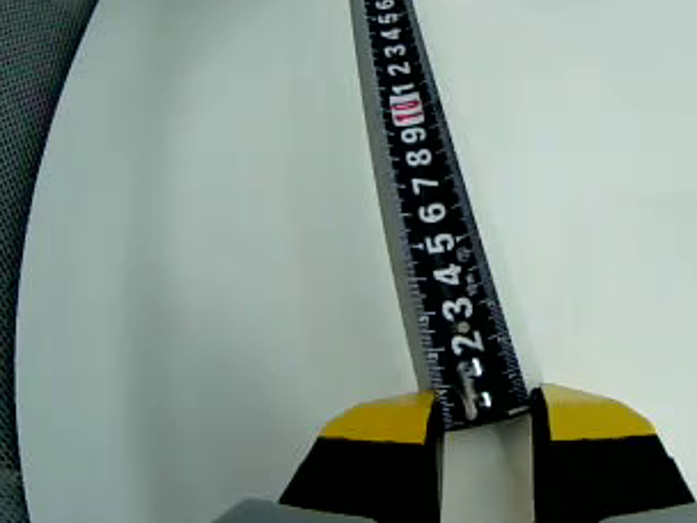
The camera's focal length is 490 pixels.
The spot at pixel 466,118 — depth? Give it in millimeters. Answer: ~164 millimeters
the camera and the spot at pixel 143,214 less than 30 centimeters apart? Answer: yep
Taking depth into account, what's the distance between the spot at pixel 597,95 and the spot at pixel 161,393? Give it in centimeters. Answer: ~19.0 centimeters
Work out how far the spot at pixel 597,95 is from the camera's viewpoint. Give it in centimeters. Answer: ~15.4 centimeters
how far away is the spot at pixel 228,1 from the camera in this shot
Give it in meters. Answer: ~0.226 meters
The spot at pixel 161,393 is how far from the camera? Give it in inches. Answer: ~6.2 inches
